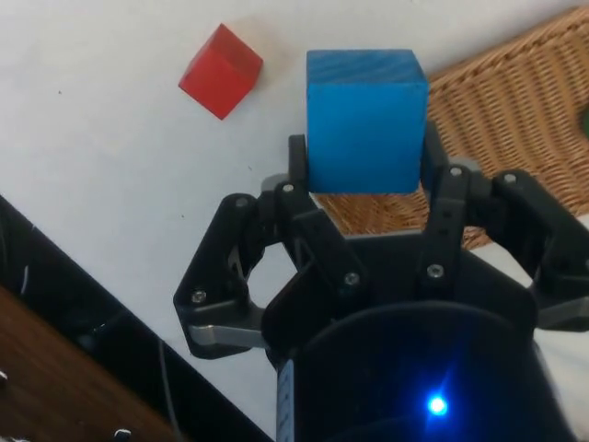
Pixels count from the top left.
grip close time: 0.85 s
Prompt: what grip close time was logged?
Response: The logged grip close time was 0.85 s.

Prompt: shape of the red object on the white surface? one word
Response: Cube

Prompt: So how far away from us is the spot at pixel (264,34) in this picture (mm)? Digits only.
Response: 498

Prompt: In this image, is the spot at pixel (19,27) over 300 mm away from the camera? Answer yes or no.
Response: Yes.

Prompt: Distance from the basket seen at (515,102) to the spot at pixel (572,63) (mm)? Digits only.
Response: 54

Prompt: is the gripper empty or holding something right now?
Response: Holding something

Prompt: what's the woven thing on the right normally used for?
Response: It's normally used for holding or carrying small items.

